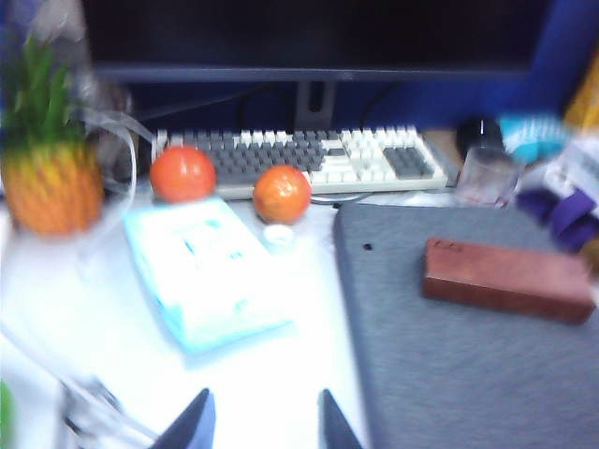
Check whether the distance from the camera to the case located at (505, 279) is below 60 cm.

Yes.

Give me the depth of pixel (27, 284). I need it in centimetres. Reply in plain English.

In camera coordinates, pixel (27, 284) has a depth of 44.9 cm.

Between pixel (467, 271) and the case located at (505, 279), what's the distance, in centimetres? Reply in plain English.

As the crow flies, pixel (467, 271) to the case located at (505, 279) is 3.7 cm.

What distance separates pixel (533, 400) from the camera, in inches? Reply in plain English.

Seen from the camera, pixel (533, 400) lies at a depth of 14.4 in.

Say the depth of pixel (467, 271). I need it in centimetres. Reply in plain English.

The camera sees pixel (467, 271) at a depth of 43.6 cm.

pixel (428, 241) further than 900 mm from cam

No.

